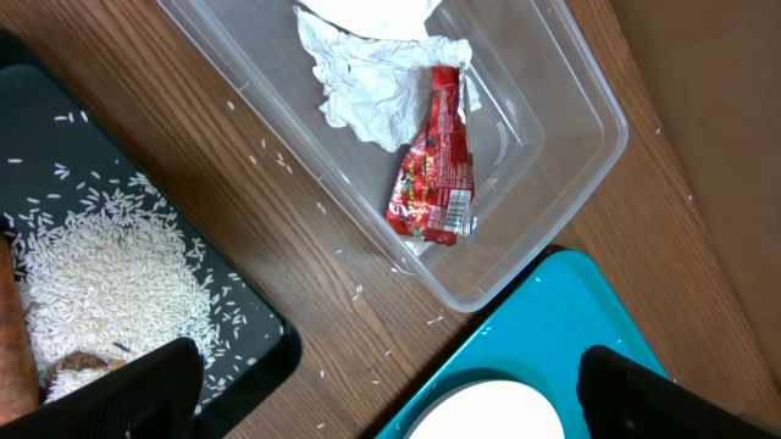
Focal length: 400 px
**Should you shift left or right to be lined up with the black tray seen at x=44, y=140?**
left

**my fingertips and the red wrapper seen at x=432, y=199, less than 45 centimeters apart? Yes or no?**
yes

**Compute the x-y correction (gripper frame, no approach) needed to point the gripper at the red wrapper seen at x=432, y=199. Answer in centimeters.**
3.3 centimeters right / 5.1 centimeters down

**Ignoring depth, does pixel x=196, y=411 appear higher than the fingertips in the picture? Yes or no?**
no

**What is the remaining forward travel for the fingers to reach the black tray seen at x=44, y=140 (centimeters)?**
about 17.0 centimeters

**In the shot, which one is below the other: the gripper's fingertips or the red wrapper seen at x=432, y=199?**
the gripper's fingertips

